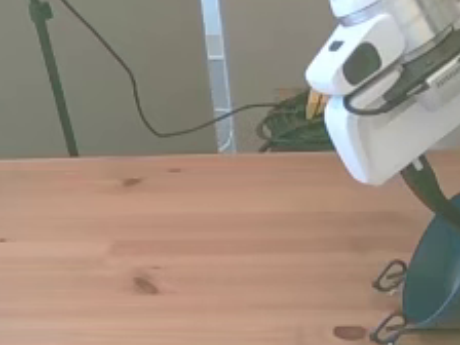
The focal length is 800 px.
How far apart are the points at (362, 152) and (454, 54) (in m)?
0.110
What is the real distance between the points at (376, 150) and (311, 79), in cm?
7.7
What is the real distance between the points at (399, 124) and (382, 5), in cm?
9.6
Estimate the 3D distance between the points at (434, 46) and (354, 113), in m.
0.081
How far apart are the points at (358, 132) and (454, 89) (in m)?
0.089
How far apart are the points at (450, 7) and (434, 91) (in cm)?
6.7
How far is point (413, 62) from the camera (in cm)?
62.1
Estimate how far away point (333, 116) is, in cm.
62.1
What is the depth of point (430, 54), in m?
0.619
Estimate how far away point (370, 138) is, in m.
0.631
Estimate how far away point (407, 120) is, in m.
0.637
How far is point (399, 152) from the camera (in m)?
0.640
